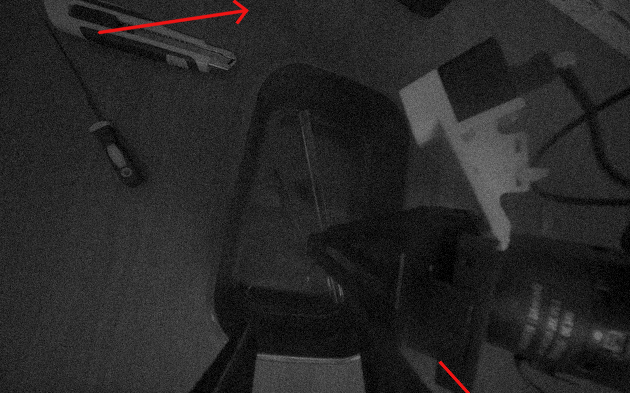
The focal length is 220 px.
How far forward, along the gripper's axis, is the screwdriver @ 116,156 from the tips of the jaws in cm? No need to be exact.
13 cm
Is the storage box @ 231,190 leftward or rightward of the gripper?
Left
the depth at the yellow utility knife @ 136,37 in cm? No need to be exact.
21 cm
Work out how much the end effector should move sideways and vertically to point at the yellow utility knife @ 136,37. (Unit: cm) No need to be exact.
Left 17 cm, up 12 cm
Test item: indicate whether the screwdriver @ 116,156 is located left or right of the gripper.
Left
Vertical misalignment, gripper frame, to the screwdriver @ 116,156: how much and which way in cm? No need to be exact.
Up 3 cm
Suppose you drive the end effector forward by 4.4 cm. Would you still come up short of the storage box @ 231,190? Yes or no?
Yes
